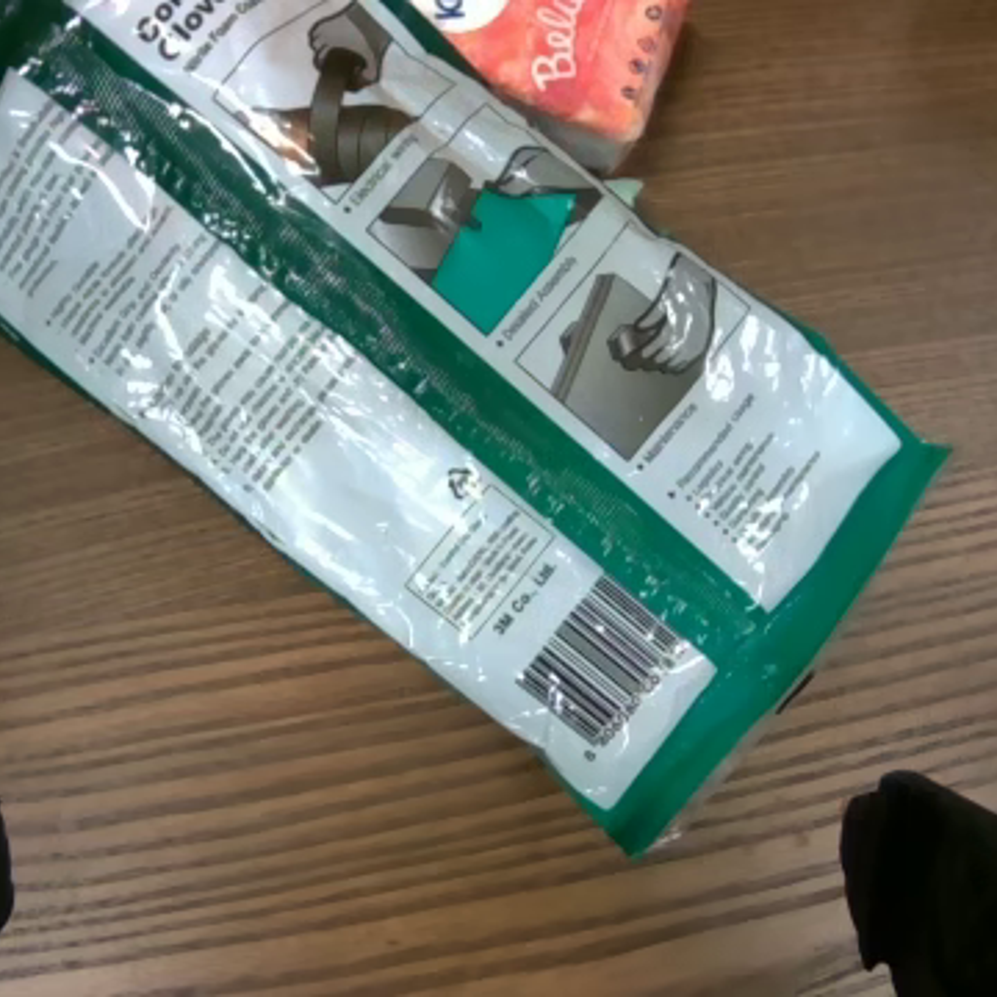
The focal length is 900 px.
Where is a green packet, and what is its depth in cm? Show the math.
Location: (577, 466)
Opposite edges: (222, 497), (528, 128)
Size in pixels = sqrt((528 - 222)**2 + (497 - 128)**2) = 479 px
Physical size ~ 11.9 cm
Distance from the camera = focal length * physical size / size in pixels = 900 * 11.9 / 479 = 22.4 cm
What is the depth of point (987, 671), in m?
0.283
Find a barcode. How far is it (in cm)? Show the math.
Location: (607, 660)
Opposite edges: (560, 716), (645, 610)
Size in pixels = sqrt((645 - 560)**2 + (716 - 610)**2) = 136 px
Physical size ~ 3.5 cm
Distance from the camera = focal length * physical size / size in pixels = 900 * 3.5 / 136 = 23.2 cm
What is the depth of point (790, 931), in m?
0.269
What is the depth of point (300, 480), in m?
0.222
